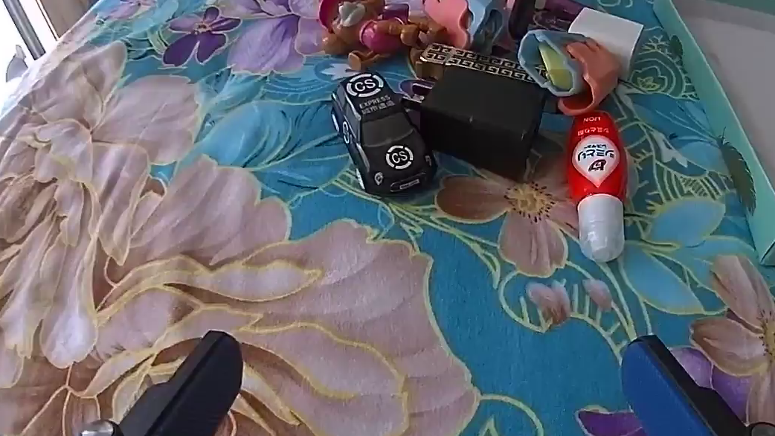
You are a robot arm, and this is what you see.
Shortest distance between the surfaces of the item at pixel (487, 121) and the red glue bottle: 0.016 metres
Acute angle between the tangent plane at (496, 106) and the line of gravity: 89°
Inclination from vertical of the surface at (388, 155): 77°
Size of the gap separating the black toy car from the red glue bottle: 0.059 metres
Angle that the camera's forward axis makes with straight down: 36°
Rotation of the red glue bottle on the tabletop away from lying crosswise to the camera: 84°
